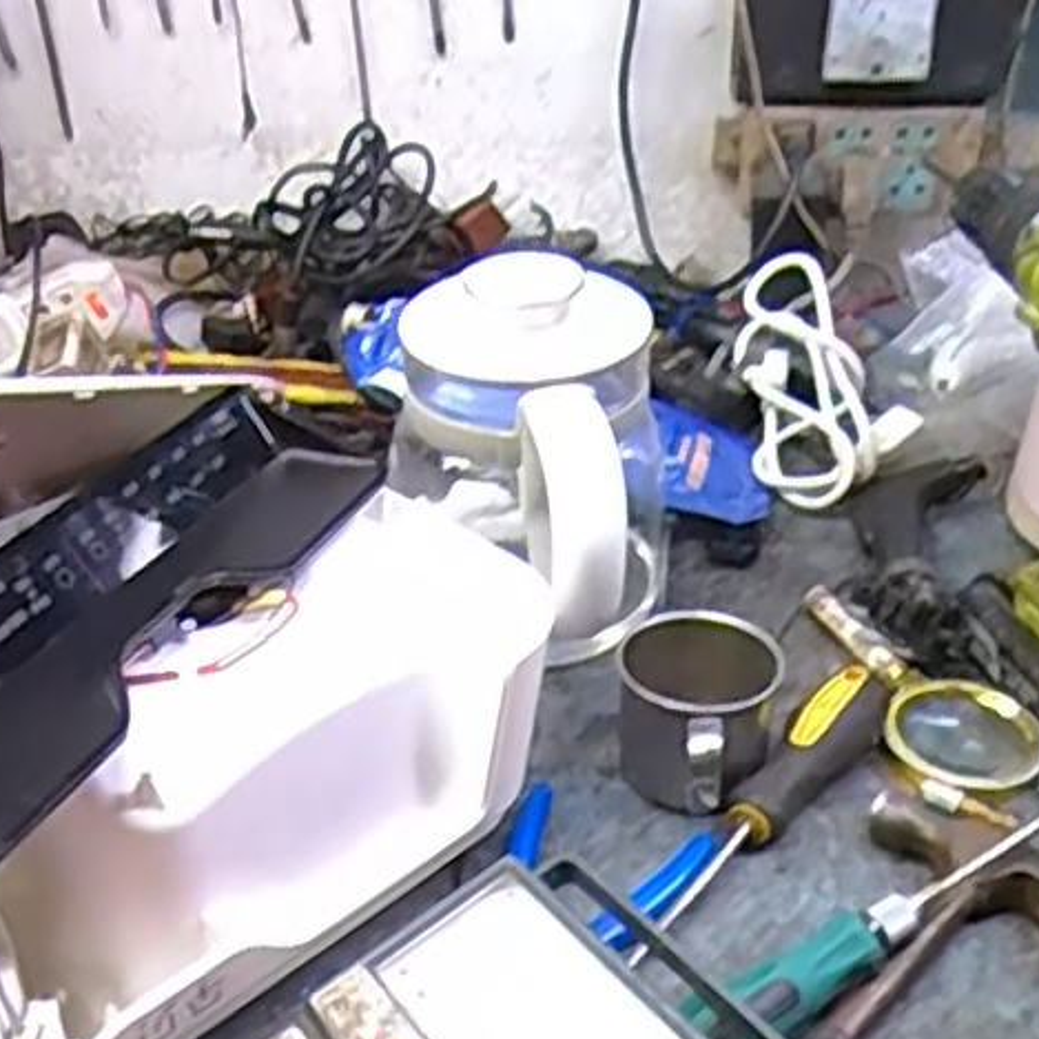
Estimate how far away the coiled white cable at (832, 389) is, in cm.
82.0
